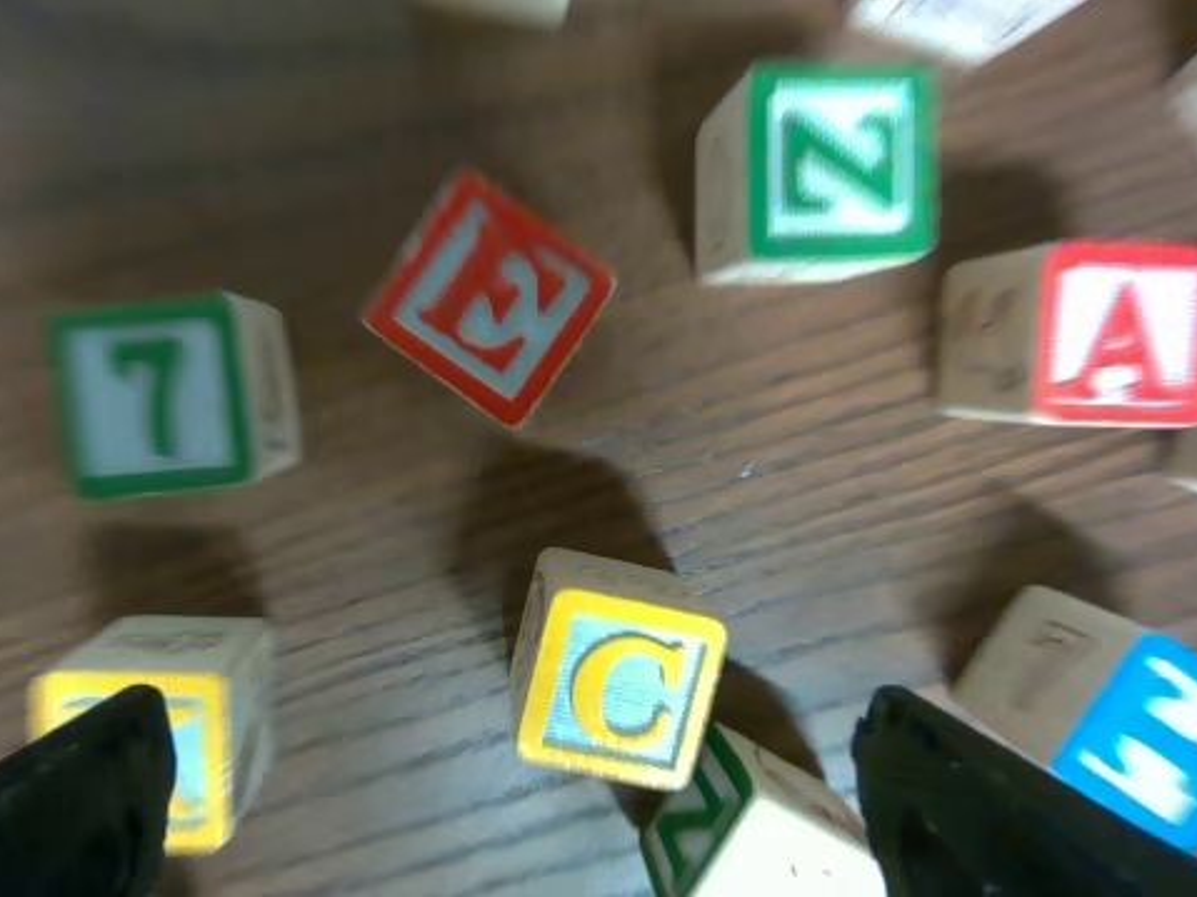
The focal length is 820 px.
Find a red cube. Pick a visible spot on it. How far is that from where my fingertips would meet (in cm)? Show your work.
Where the fingertips would meet: pixel (499, 736), depth ≈ 9.5 cm
Red cube: pixel (493, 293), depth ≈ 12.5 cm
Ahead = object depth - fingertip depth = 12.5 - 9.5 = 3.0 cm
Right of the fingertips ≈ -0.1 cm
Down from the fingertips ≈ -5.8 cm
Straight-line distance = √(ahead² + right² + down²) = √(3.0² + (-0.1)² + (-5.8)²) = 6.5 cm
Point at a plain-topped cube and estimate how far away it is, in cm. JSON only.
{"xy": [1098, 695], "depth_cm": 13.5}
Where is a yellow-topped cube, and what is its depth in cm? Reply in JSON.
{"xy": [206, 658], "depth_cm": 13.6}
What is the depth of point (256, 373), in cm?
13.2
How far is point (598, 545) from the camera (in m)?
0.161
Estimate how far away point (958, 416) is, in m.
0.156
